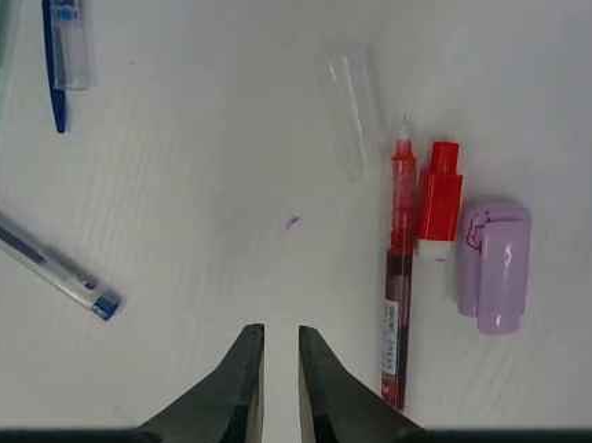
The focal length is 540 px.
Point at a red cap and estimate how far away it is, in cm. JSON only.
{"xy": [441, 186], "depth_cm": 18.4}
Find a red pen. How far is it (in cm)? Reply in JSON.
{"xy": [405, 165], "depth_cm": 18.9}
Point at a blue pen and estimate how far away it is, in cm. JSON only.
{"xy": [77, 284], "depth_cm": 21.3}
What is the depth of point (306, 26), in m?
0.182
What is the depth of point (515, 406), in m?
0.215
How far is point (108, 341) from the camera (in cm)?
22.0
